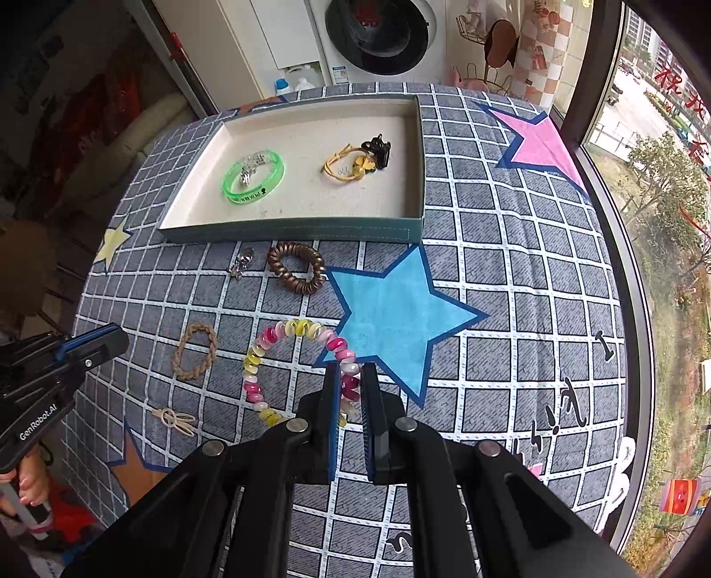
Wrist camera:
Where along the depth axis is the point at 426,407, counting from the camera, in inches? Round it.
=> 7 inches
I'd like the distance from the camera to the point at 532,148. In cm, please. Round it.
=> 25 centimetres
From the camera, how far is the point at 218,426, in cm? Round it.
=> 21 centimetres
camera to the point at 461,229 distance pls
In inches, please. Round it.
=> 9 inches
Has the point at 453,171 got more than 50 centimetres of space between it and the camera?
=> No
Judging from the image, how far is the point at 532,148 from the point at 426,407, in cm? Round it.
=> 34 centimetres
